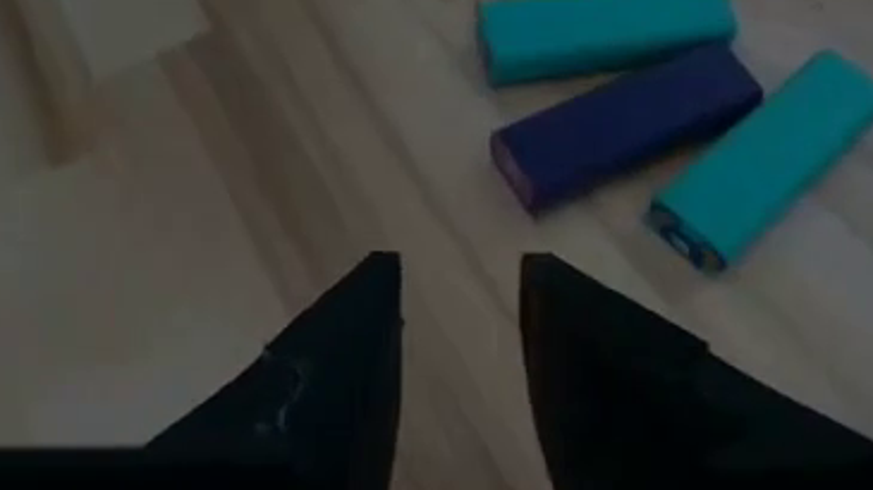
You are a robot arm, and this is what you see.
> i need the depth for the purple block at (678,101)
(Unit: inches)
8.6
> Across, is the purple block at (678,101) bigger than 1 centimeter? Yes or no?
yes
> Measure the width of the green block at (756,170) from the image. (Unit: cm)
2.4
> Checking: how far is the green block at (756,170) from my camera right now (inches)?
8.1
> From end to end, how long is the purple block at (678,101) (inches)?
3.0
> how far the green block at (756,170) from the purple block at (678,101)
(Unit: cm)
2.8
